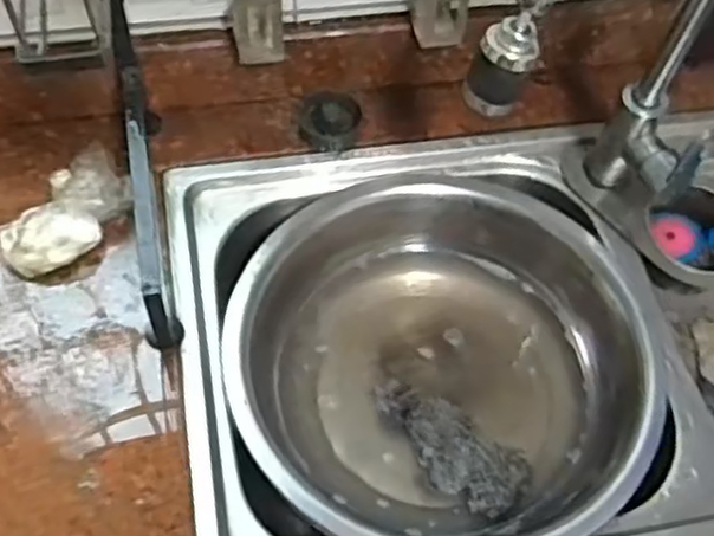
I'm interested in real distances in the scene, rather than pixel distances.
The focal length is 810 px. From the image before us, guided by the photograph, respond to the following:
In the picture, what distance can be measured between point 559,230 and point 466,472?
0.251m

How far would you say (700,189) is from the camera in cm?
83.1

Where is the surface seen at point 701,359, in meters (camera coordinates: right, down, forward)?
(0.392, 0.104, 0.917)

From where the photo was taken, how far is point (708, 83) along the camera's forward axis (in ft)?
2.922

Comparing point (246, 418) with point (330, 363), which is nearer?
point (246, 418)

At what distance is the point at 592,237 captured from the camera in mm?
795

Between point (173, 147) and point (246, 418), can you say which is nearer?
point (246, 418)

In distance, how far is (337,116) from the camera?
801 millimetres

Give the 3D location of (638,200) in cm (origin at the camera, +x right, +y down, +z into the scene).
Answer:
(28.6, -6.8, 82.0)

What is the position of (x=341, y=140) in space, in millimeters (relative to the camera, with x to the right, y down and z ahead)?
(-15, -126, 805)

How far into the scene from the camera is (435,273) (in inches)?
32.98

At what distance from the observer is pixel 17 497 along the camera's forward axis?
0.604m

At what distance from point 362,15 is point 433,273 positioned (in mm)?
266

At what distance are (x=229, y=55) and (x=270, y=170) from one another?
0.115 metres

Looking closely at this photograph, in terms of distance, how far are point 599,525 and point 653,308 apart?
0.218 meters

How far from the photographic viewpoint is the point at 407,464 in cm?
73.2

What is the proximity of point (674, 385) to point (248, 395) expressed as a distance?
36.8 cm

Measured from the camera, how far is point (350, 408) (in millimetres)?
763

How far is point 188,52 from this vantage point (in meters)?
0.761

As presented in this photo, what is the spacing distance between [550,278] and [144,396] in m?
0.391

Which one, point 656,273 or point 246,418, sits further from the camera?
point 656,273
